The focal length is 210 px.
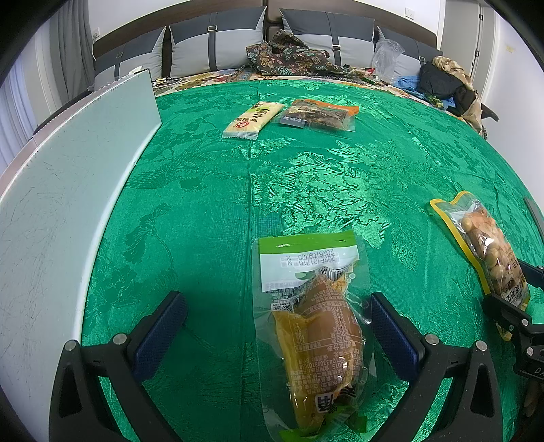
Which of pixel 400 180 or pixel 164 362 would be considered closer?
pixel 164 362

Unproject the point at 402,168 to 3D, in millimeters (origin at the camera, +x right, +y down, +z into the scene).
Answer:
(140, -71, 191)

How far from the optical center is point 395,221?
146 millimetres

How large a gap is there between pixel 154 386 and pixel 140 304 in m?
0.052

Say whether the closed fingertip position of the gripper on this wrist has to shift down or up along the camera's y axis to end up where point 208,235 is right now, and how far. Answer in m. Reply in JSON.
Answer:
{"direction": "up", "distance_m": 0.034}

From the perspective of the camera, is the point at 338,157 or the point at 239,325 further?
the point at 338,157

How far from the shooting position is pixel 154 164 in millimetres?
194

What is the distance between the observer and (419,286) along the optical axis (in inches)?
4.44

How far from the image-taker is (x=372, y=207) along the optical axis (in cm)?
15.4

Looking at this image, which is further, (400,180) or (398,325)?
(400,180)

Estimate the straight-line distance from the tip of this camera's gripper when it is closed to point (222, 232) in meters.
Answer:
0.050

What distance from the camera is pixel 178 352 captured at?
0.303ft

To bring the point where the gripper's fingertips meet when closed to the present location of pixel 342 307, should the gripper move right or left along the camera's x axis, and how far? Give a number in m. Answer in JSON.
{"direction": "right", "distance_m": 0.030}

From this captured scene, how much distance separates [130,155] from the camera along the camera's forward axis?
0.611ft

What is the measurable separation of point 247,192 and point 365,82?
1044mm

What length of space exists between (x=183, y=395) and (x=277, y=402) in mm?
49

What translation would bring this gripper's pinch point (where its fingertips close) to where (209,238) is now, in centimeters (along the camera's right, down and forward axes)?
(-4.4, -3.1, 0.7)

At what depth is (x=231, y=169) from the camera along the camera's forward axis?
18.2cm

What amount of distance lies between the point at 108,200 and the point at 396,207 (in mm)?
259

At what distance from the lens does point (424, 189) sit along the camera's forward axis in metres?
0.172

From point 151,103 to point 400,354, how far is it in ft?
1.174

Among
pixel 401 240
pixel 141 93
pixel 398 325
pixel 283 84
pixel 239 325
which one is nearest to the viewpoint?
pixel 398 325

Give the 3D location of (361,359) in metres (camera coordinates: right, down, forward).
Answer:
(0.037, 0.053, 0.072)

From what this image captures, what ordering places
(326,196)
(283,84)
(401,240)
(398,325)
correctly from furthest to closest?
1. (283,84)
2. (326,196)
3. (401,240)
4. (398,325)

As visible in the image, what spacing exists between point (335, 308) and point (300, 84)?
0.460 meters

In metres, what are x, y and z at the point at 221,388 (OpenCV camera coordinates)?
(-0.027, 0.078, 0.083)

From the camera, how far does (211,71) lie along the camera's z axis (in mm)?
851
